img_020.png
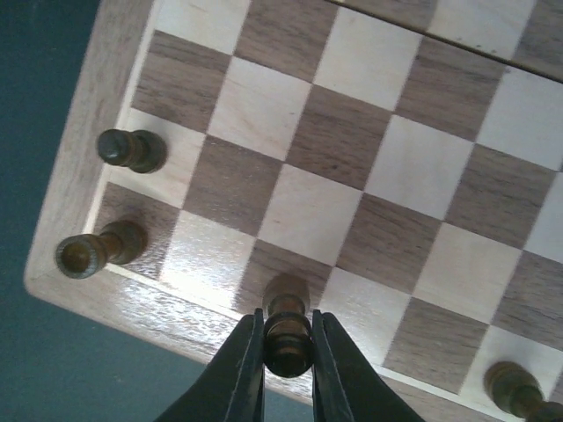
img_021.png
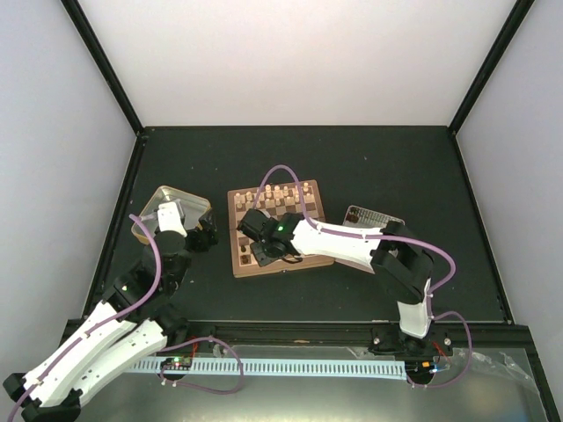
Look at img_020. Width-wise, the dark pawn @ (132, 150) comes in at 1.2 cm.
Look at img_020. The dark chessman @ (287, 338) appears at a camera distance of 8.2 cm.
